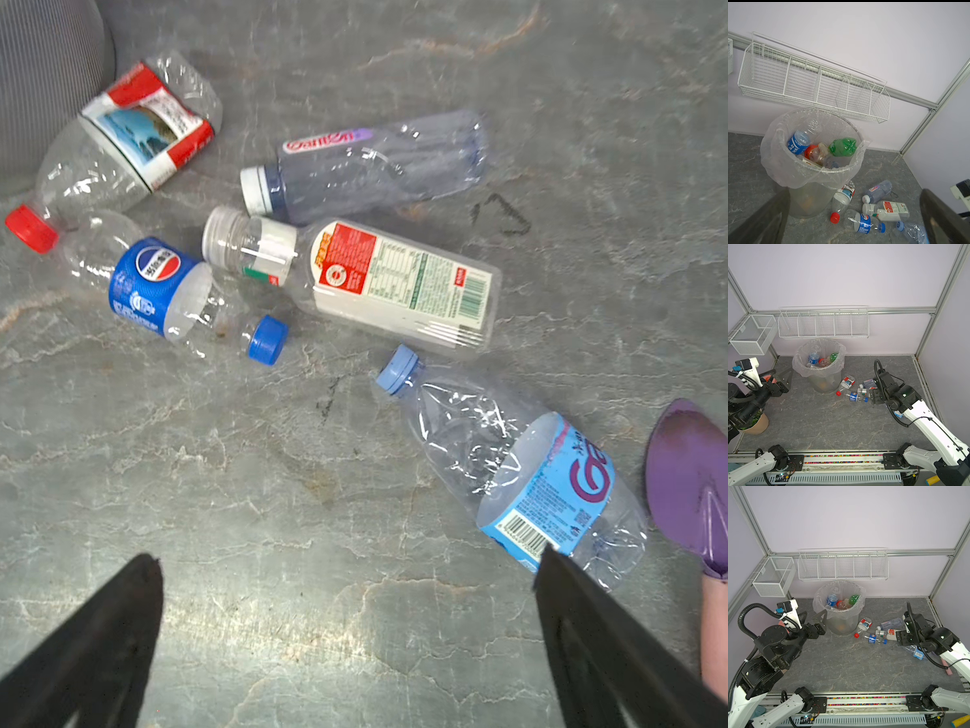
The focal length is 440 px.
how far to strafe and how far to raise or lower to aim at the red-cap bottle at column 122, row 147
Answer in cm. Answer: Shift 15.6 cm left and 5.4 cm up.
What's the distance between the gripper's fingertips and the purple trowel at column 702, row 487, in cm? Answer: Approximately 33.4 cm.
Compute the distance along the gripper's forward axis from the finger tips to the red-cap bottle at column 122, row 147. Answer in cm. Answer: Approx. 27.1 cm.
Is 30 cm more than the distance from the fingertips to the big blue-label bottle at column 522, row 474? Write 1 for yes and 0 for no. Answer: 1
